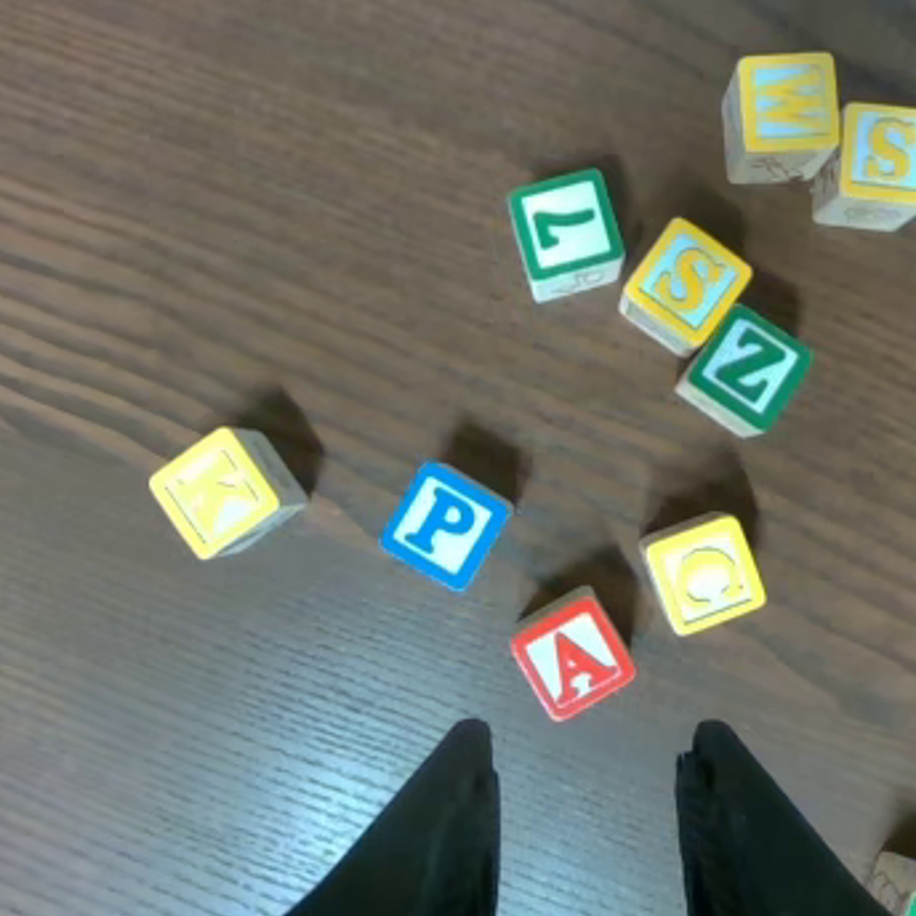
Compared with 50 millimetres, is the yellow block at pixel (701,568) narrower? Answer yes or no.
Yes
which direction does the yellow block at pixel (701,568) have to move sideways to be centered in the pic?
left
